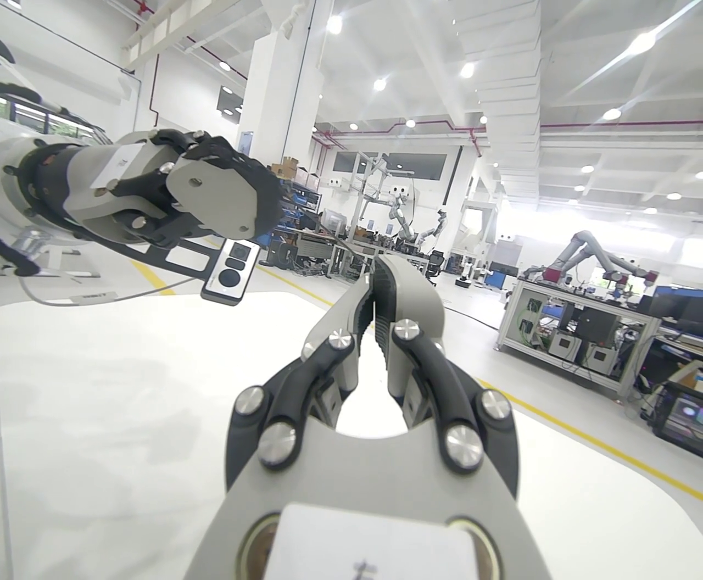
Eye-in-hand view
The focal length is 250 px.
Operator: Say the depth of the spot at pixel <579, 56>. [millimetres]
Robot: 3928
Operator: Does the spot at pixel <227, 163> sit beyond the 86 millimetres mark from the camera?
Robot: yep
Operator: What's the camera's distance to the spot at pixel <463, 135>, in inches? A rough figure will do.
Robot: 249
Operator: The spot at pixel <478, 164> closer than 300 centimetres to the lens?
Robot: nope
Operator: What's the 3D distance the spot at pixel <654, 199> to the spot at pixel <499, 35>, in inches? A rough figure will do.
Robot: 208
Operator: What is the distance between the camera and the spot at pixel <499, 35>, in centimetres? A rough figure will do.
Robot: 357
